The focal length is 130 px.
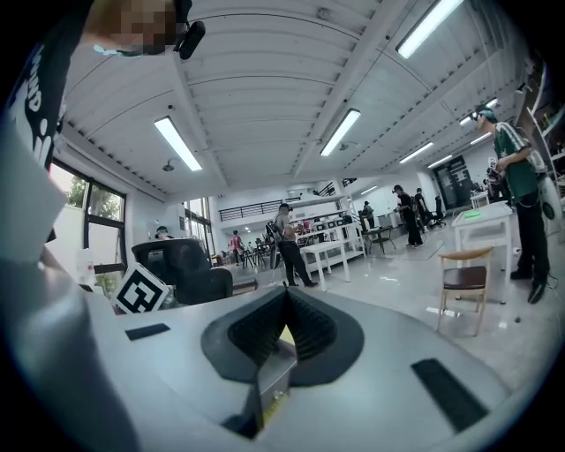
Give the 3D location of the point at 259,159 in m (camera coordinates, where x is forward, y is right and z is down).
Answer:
(2.939, -0.565, -1.516)

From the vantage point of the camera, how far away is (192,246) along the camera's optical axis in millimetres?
487

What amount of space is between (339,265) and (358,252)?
0.730 meters

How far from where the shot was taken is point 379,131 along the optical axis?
2.387 metres

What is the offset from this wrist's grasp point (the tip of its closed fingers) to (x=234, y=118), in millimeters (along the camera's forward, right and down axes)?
(1582, -763, -1683)

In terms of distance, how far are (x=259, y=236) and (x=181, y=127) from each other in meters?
3.549

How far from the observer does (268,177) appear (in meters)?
3.779

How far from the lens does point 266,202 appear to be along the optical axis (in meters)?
4.424

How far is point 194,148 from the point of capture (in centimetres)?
186.4

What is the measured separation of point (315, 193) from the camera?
15.465 ft

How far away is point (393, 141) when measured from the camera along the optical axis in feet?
8.893

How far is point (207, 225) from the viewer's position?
4.301m

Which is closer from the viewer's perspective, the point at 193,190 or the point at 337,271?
the point at 337,271

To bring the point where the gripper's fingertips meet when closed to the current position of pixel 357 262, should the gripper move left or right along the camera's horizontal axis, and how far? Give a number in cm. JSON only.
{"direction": "right", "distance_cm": 189.1}

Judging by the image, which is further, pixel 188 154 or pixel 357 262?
pixel 357 262

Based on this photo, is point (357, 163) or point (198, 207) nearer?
point (357, 163)

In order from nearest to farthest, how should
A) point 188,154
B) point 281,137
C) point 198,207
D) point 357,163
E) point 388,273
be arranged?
point 188,154, point 388,273, point 281,137, point 357,163, point 198,207

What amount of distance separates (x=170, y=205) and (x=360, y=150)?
582.9cm

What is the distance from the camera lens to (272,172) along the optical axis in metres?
3.700

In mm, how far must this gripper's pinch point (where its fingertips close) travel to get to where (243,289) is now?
2988

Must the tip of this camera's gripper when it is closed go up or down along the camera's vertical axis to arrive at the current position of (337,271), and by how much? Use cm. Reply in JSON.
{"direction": "down", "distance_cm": 106.4}

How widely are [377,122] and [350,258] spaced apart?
3.315 meters

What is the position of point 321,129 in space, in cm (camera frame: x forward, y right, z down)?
(204.4, 67.2, -168.2)

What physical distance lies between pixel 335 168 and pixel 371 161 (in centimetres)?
131.8

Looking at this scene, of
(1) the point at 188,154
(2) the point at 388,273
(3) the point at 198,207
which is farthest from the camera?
(3) the point at 198,207

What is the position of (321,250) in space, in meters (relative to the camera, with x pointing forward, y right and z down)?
(2.222, 0.649, 0.458)

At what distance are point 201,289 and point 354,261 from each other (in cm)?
359.8
